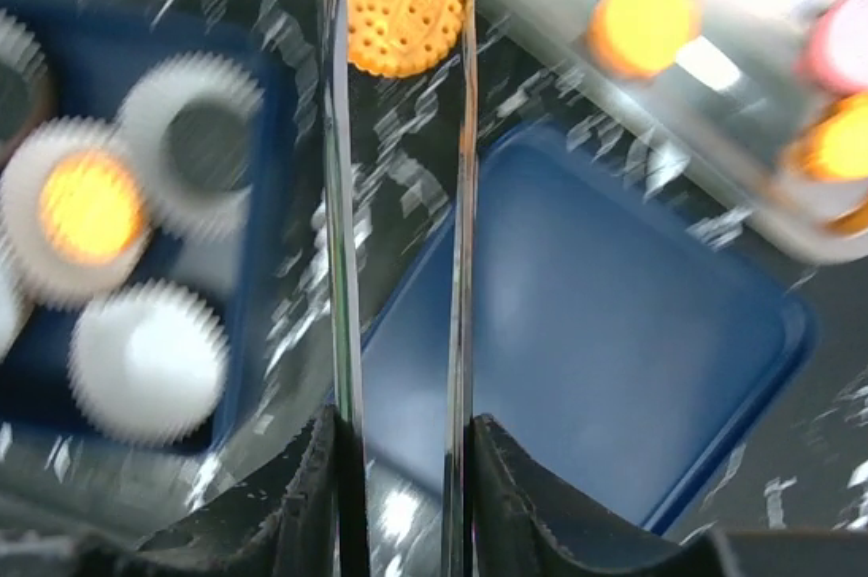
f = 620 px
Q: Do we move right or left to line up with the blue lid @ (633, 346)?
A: right
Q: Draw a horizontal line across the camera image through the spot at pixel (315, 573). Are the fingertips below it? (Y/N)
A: N
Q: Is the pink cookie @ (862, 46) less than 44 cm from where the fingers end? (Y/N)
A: Y
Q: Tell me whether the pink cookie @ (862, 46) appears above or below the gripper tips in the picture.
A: above
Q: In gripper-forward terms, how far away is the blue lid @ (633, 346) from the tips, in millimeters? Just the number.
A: 120
